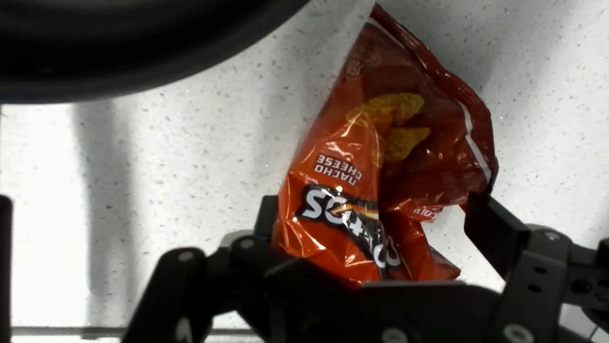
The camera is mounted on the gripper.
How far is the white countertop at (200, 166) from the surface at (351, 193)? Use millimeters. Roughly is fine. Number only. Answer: 87
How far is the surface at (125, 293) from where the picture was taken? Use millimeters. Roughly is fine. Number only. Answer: 218
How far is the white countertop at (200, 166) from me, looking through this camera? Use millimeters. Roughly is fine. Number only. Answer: 198
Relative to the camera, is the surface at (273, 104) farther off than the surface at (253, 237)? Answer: yes
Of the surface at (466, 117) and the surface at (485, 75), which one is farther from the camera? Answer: surface at (485, 75)
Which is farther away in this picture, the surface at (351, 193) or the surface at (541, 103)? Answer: surface at (541, 103)
